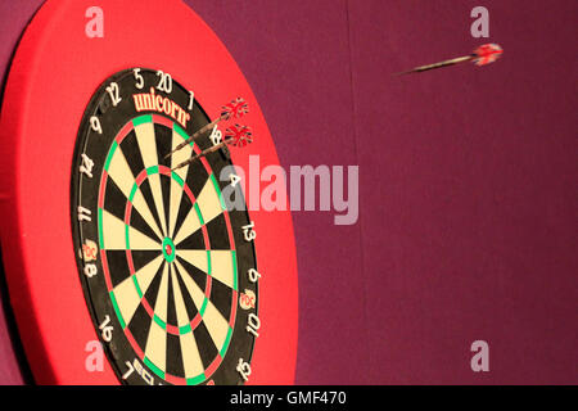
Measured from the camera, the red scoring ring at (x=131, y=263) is 1.51 m away.
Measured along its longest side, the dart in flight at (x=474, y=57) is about 0.14 m.
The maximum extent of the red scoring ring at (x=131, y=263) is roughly 0.33 m.
